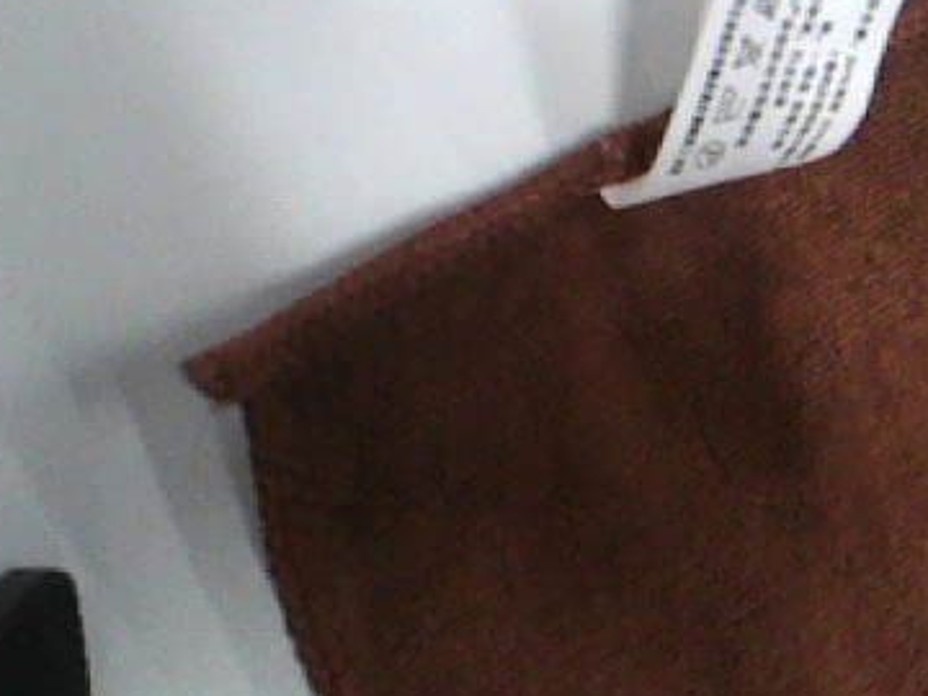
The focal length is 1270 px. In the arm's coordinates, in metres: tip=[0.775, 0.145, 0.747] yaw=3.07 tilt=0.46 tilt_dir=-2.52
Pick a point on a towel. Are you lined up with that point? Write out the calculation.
Towel: pixel (746, 540)
Spot straight below the gripper: (462, 600)
Error right in the image ≈ 0.037 m
Error up in the image ≈ 0.004 m
Image right, in the arm's axes = (cos(yaw), sin(yaw)) = (cos(3.07), sin(3.07)) = (-0.997, 0.072)
Image up, in the arm's axes = (-sin(yaw), cos(yaw)) = (-0.072, -0.997)
Move = error right × image right + error up × image up = 0.037 × (-0.997, 0.072) + 0.004 × (-0.072, -0.997) = (-0.037, -0.001) m
Goal = tip + move = (0.775, 0.145) + (-0.037, -0.001) = (0.738, 0.144) m
Distance to move = √((-0.037)² + (-0.001)²) = 0.037 m
Lined up (within 0.02 m)? 0.037 ≥ 0.02, so no
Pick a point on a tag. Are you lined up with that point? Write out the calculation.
Tag: pixel (772, 73)
Spot straight below the gripper: (462, 600)
Error right in the image ≈ 0.034 m
Error up in the image ≈ 0.060 m
Image right, in the arm's axes = (cos(yaw), sin(yaw)) = (cos(3.07), sin(3.07)) = (-0.997, 0.072)
Image up, in the arm's axes = (-sin(yaw), cos(yaw)) = (-0.072, -0.997)
Move = error right × image right + error up × image up = 0.034 × (-0.997, 0.072) + 0.060 × (-0.072, -0.997) = (-0.038, -0.057) m
Goal = tip + move = (0.775, 0.145) + (-0.038, -0.057) = (0.737, 0.088) m
Distance to move = √((-0.038)² + (-0.057)²) = 0.069 m
Lined up (within 0.02 m)? 0.069 ≥ 0.02, so no
